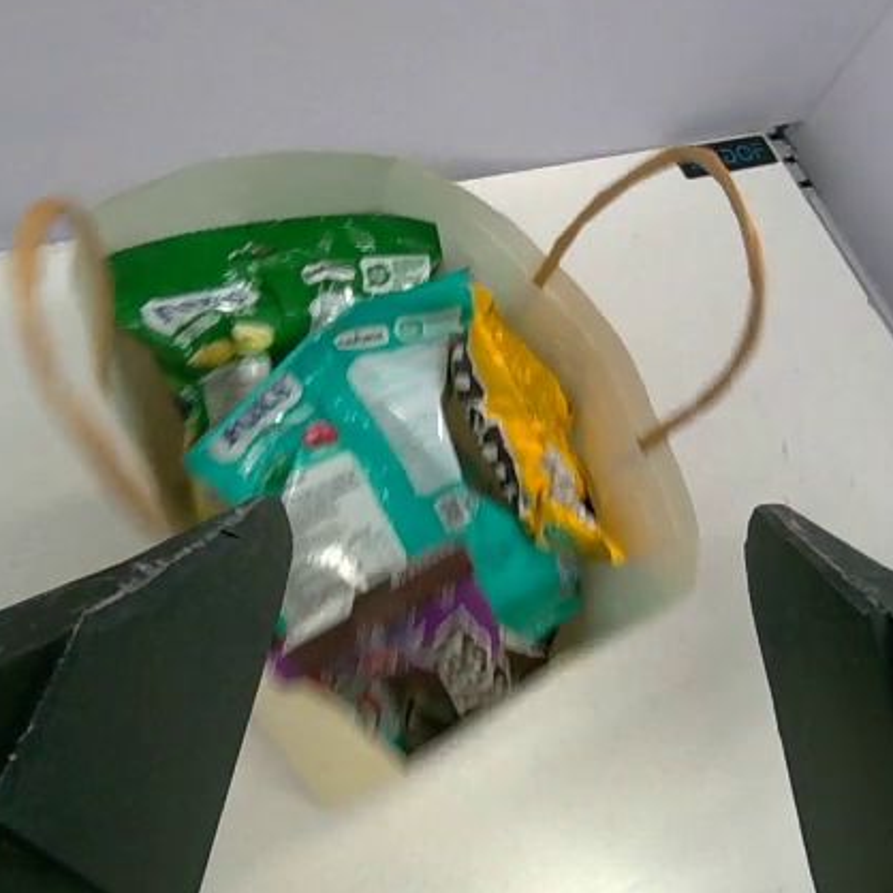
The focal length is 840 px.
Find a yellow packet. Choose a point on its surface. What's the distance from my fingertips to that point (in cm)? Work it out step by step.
Where the fingertips would meet: pixel (513, 521), depth ≈ 14.9 cm
Yellow packet: pixel (513, 398), depth ≈ 31.3 cm
Ahead = object depth - fingertip depth = 31.3 - 14.9 = 16.4 cm
Right of the fingertips ≈ -0.6 cm
Down from the fingertips ≈ -2.7 cm
Distance = √(ahead² + right² + down²) = √(16.4² + (-0.6)² + (-2.7)²) = 16.6 cm
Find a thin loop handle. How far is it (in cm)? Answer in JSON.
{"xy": [671, 157], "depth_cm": 70.0}
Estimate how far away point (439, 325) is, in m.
0.33
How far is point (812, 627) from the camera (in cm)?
11.3
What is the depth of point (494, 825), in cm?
47.7
